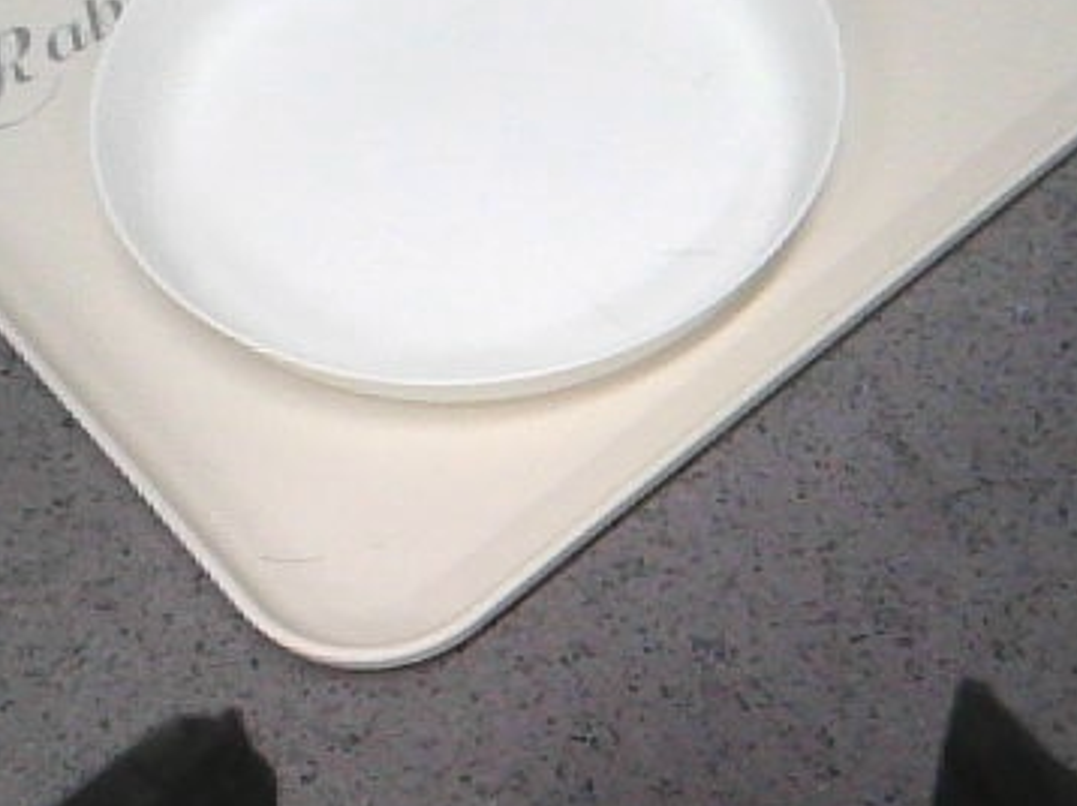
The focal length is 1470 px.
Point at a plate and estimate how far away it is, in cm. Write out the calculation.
Location: (470, 109)
Edge pixels: (91, 115), (840, 115)
Size in pixels = 840 − 91 = 749 px
True size ≈ 18.3 cm
Depth = focal length × true size / size in pixels = 1470 × 18.3 / 749 = 35.9 cm
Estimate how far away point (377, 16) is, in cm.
39.8
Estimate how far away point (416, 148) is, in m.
0.37
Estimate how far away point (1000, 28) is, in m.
0.39
